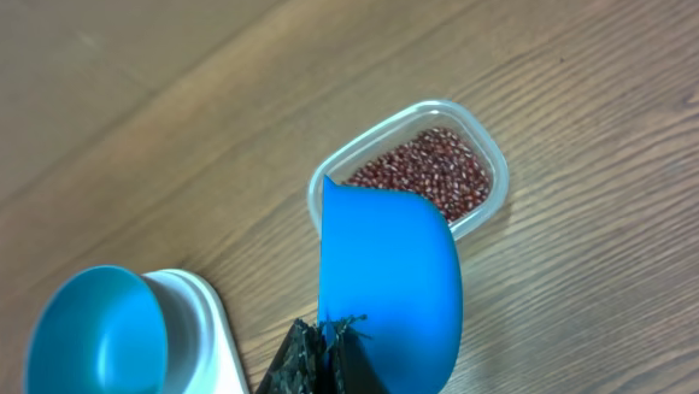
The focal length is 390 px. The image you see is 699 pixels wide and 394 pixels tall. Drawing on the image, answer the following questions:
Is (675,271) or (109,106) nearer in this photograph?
(675,271)

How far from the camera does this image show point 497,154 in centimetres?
31.0

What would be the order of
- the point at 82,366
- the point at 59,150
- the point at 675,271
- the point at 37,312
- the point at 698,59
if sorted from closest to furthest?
the point at 675,271 → the point at 698,59 → the point at 82,366 → the point at 37,312 → the point at 59,150

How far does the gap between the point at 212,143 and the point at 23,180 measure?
33.1 centimetres

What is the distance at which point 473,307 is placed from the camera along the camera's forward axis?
0.349 metres

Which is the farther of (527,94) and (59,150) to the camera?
(59,150)

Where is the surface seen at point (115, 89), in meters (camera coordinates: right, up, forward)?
(-0.318, 0.146, 0.515)

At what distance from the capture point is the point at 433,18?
1.451 feet

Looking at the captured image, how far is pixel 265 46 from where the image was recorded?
507 mm

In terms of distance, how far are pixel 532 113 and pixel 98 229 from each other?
543mm

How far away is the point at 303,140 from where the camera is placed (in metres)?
0.450

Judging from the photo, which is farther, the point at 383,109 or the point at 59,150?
the point at 59,150

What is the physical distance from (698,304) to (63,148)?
2.443 ft

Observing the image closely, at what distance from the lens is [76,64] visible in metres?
0.464

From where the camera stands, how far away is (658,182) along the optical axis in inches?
13.14

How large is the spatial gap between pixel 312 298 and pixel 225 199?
0.162 metres

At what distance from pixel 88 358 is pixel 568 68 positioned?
0.564 metres

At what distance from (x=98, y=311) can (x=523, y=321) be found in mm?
417

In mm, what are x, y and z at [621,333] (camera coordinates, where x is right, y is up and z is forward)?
(213, -107, 313)

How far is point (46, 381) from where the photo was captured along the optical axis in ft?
1.178

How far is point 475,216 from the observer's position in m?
0.300

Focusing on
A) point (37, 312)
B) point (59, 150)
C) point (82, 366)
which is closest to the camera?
point (82, 366)

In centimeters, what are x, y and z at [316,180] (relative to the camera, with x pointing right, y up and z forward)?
(-3.0, 1.5, 34.9)
